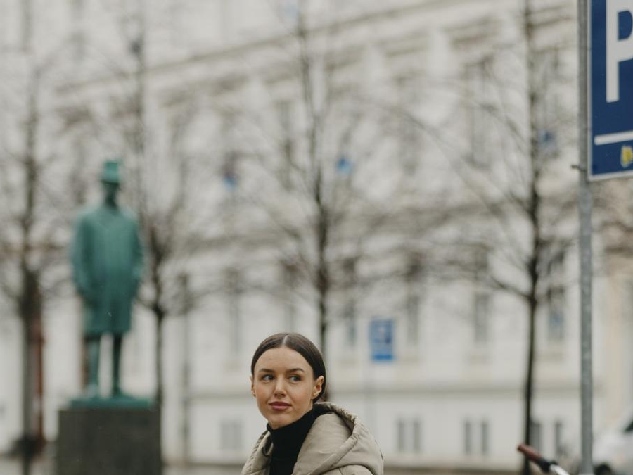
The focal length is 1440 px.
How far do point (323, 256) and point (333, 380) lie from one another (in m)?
13.3

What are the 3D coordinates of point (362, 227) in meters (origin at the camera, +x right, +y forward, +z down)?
(0.89, 27.84, -0.19)

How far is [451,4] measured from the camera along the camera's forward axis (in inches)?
1268

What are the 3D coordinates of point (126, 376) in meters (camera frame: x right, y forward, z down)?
(-5.29, 39.90, 3.87)

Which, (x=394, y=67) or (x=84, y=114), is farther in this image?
(x=394, y=67)

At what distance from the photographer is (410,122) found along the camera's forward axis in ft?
66.9

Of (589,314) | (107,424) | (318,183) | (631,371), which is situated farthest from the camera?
(631,371)

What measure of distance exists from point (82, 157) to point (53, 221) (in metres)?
1.58

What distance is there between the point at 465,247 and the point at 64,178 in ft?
26.1

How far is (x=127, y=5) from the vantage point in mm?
25439

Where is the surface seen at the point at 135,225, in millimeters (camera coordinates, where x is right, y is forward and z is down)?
(-1974, 15653, -130)

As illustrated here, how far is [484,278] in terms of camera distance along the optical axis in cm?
1953

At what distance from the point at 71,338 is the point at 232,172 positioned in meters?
18.3

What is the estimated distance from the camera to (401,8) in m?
32.8

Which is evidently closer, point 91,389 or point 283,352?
point 283,352

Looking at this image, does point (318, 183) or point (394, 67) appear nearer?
point (318, 183)

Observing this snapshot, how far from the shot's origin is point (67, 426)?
14.8m

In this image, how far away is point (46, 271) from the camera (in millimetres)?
26479

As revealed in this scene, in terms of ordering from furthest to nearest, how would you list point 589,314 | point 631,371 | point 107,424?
point 631,371 > point 107,424 > point 589,314

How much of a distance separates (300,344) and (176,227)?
21.5 meters

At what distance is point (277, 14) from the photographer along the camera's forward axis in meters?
22.7

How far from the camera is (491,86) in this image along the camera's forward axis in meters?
20.9

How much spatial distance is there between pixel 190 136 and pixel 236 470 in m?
8.87
